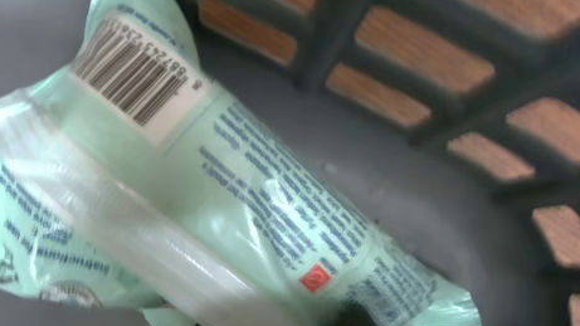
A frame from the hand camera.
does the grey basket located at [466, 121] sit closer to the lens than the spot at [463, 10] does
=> no
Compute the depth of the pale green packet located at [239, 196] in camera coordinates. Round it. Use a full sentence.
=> The pale green packet located at [239, 196] lies at roughly 7 cm from the camera.
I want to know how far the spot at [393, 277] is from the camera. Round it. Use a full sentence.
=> The spot at [393, 277] appears at a camera distance of 8 cm.
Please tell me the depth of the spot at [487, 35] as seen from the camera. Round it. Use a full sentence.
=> The spot at [487, 35] is at a depth of 7 cm.
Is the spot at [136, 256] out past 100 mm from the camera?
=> no
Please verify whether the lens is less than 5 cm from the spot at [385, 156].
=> no
